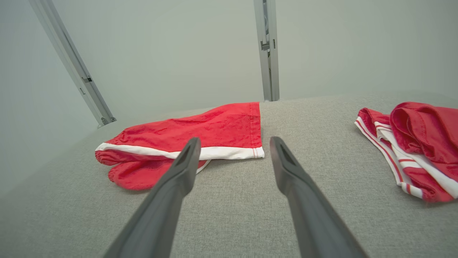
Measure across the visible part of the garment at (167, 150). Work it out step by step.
Actual size ≈ 28.8 cm
Edges: (107, 164), (260, 129)
Apparent size = sqrt((260 - 107)^2 + (164 - 129)^2) = 157 px
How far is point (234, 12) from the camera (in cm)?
70.2
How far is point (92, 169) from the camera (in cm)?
37.5
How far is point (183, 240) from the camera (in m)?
0.215
